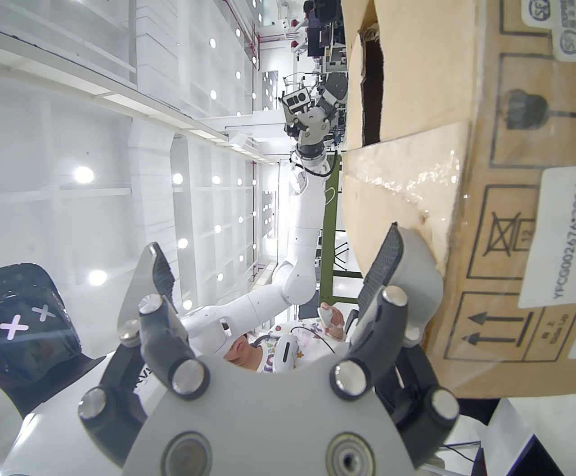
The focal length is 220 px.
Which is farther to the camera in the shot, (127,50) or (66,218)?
(127,50)

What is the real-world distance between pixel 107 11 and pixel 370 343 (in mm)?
4982

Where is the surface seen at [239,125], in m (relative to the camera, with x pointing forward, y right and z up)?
(5.333, -1.018, 2.505)

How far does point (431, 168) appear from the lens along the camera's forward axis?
0.08 m

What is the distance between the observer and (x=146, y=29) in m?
3.49

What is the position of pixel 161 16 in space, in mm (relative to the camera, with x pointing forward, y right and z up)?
(3703, -2196, 3879)

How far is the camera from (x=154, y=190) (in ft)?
13.00

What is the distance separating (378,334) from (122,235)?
4.28m

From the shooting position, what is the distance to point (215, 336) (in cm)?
50.1

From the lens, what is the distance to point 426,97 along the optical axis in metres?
0.08

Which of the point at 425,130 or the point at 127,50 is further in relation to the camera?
the point at 127,50

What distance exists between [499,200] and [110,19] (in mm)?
4942

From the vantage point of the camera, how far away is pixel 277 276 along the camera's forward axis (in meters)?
0.59

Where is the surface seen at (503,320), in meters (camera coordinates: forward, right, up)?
(0.070, 0.082, -0.035)

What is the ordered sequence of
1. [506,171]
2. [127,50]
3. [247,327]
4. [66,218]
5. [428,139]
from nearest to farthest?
[506,171] < [428,139] < [247,327] < [66,218] < [127,50]

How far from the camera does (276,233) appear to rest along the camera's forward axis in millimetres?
7171

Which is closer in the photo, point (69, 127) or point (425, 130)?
point (425, 130)

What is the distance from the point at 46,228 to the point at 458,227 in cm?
385.6

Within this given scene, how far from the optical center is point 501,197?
61 millimetres

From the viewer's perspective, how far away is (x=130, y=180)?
368.2 centimetres

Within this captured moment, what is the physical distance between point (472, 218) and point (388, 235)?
0.102ft

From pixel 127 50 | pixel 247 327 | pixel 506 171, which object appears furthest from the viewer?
pixel 127 50

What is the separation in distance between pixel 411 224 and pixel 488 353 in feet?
0.19
